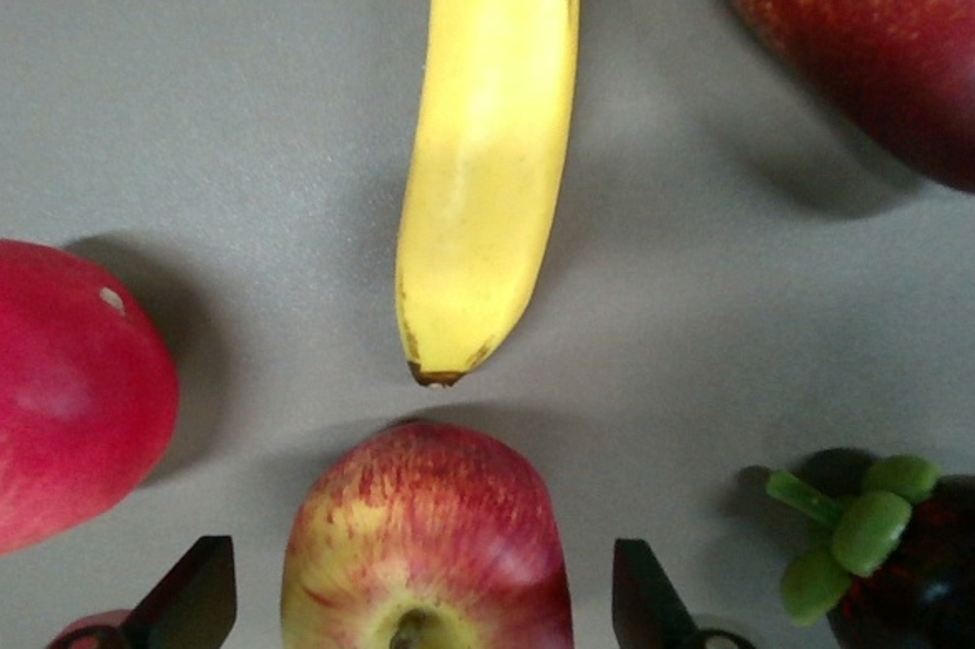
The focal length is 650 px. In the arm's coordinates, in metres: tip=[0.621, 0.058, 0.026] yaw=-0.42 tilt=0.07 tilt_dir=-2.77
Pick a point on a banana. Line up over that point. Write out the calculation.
Banana: pixel (482, 160)
Going straight down, the gripper lands at: (423, 573)
Offset right in the picture ≈ 0.017 m
Offset up in the picture ≈ 0.103 m
Picture right, in the arm's axes = (cos(yaw), sin(yaw)) = (cos(-0.42), sin(-0.42)) = (0.913, -0.408)
Picture up, in the arm's axes = (-sin(yaw), cos(yaw)) = (0.408, 0.913)
Move = offset right × picture right + offset up × picture up = 0.017 × (0.913, -0.408) + 0.103 × (0.408, 0.913) = (0.058, 0.087) m
Goal = tip + move = (0.621, 0.058) + (0.058, 0.087) = (0.679, 0.145) m
Distance to move = √(0.058² + 0.087²) = 0.105 m
Already lined up (within 0.02 m)? 0.105 ≥ 0.02, so no
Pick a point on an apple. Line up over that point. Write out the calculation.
Apple: pixel (426, 583)
Going straight down, the gripper lands at: (423, 573)
Offset right in the picture ≈ 0.004 m
Offset up in the picture ≈ 0.014 m
Picture right, in the arm's axes = (cos(yaw), sin(yaw)) = (cos(-0.42), sin(-0.42)) = (0.913, -0.408)
Picture up, in the arm's axes = (-sin(yaw), cos(yaw)) = (0.408, 0.913)
Move = offset right × picture right + offset up × picture up = 0.004 × (0.913, -0.408) + 0.014 × (0.408, 0.913) = (0.009, 0.011) m
Goal = tip + move = (0.621, 0.058) + (0.009, 0.011) = (0.630, 0.069) m
Distance to move = √(0.009² + 0.011²) = 0.014 m
Already lined up (within 0.02 m)? 0.014 < 0.02, so yes
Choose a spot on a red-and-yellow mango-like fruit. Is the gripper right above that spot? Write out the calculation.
Red-and-yellow mango-like fruit: pixel (874, 43)
Going straight down, the gripper lands at: (423, 573)
Offset right in the picture ≈ 0.095 m
Offset up in the picture ≈ 0.123 m
Picture right, in the arm's axes = (cos(yaw), sin(yaw)) = (cos(-0.42), sin(-0.42)) = (0.913, -0.408)
Picture up, in the arm's axes = (-sin(yaw), cos(yaw)) = (0.408, 0.913)
Move = offset right × picture right + offset up × picture up = 0.095 × (0.913, -0.408) + 0.123 × (0.408, 0.913) = (0.137, 0.074) m
Goal = tip + move = (0.621, 0.058) + (0.137, 0.074) = (0.758, 0.132) m
Distance to move = √(0.137² + 0.074²) = 0.156 m
Lined up (within 0.02 m)? 0.156 ≥ 0.02, so no
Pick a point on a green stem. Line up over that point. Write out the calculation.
Green stem: pixel (871, 533)
Going straight down, the gripper lands at: (423, 573)
Offset right in the picture ≈ 0.109 m
Offset up in the picture ≈ 0.013 m
Picture right, in the arm's axes = (cos(yaw), sin(yaw)) = (cos(-0.42), sin(-0.42)) = (0.913, -0.408)
Picture up, in the arm's axes = (-sin(yaw), cos(yaw)) = (0.408, 0.913)
Move = offset right × picture right + offset up × picture up = 0.109 × (0.913, -0.408) + 0.013 × (0.408, 0.913) = (0.105, -0.033) m
Goal = tip + move = (0.621, 0.058) + (0.105, -0.033) = (0.726, 0.025) m
Distance to move = √(0.105² + (-0.033)²) = 0.110 m
Already lined up (within 0.02 m)? 0.110 ≥ 0.02, so no
